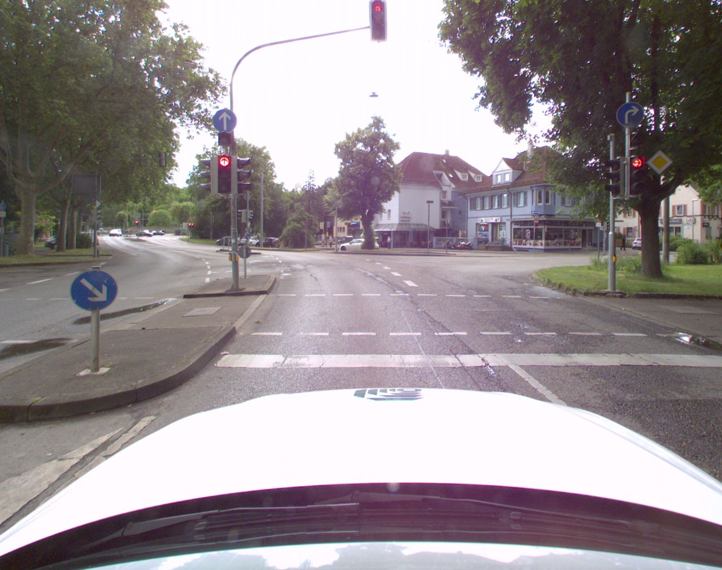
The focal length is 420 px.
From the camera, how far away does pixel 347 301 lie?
9376 mm

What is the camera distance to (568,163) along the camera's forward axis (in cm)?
1372

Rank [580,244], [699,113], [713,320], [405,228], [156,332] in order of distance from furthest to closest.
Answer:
1. [405,228]
2. [580,244]
3. [699,113]
4. [713,320]
5. [156,332]

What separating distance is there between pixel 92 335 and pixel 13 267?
1899 centimetres

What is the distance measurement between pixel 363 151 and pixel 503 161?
21.6 m

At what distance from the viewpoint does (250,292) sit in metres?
10.6

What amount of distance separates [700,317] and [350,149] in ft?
103

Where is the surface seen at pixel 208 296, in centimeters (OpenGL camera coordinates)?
(-375, -22, -1064)

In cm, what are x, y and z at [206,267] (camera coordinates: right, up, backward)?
(-726, 89, -2015)

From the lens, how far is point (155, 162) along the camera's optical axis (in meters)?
32.5

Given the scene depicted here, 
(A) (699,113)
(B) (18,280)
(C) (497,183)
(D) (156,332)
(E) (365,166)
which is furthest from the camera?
(C) (497,183)

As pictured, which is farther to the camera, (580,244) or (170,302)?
(580,244)

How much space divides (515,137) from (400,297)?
457 inches

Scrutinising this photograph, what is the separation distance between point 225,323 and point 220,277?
8.73 m

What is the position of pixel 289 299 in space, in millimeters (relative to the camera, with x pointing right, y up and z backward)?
(-1622, -283, -9765)

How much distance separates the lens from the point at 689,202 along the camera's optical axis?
157ft

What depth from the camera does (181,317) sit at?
797 centimetres

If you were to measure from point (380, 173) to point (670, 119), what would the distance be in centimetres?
2401

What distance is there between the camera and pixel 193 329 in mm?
6257

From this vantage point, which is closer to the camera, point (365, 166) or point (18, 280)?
point (18, 280)

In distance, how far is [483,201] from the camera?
165ft

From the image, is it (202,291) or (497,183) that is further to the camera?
(497,183)

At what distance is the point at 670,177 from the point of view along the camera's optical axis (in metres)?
12.2
